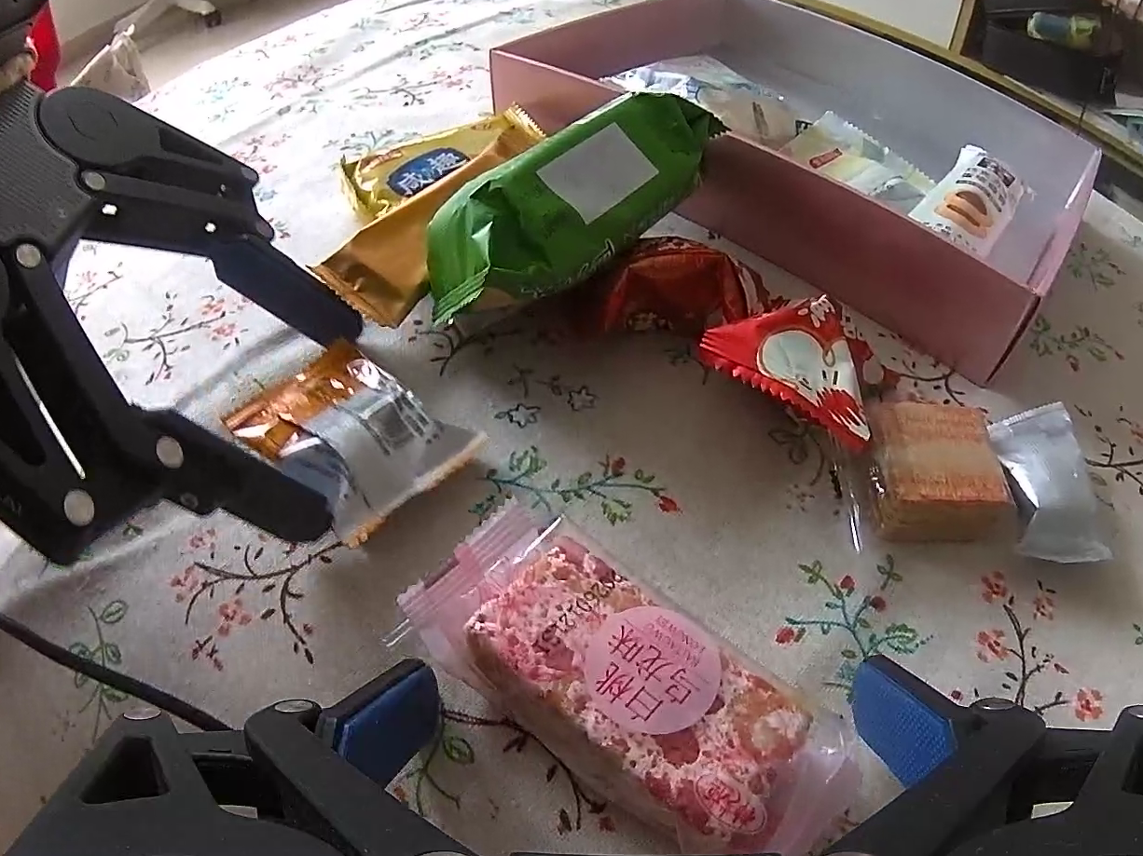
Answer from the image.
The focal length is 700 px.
What does the pink snack packet located at x=659, y=715 measure across (centimetres)?
=> 4.0 centimeters
Tell me the distance from the camera to the pink rice-crisp bar located at x=711, y=778. In centimetres, please.
=> 12.3 centimeters
Find the distance between the pink box located at x=950, y=303 and the camera. In centimetres, please.
=> 21.2 centimeters
